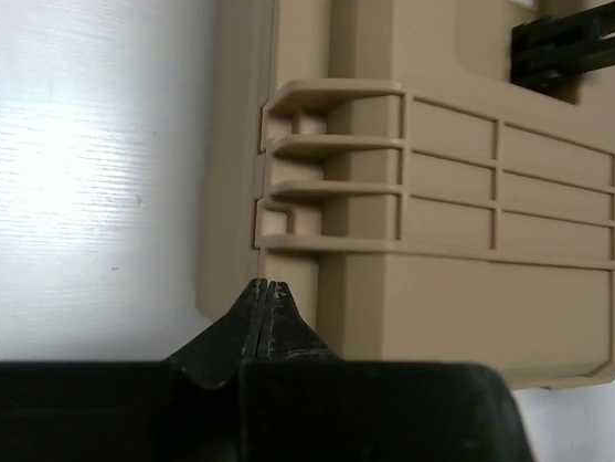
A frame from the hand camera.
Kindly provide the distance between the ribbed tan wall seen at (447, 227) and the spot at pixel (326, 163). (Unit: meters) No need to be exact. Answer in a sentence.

It's about 0.05m.

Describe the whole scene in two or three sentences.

A tan, plastic-looking object with raised ribs and recessed panels fills much of the right side, resting on a pale, slightly shiny surface. Dark gripper parts reach in from the bottom edge, and a black piece shows at the upper right.

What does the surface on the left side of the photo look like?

It is a smooth, pale grey surface with a soft shine and a few small marks.

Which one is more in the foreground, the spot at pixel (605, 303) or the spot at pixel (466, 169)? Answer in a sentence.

That would be the spot at pixel (466, 169).

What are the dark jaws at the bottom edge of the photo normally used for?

Gripping and holding objects

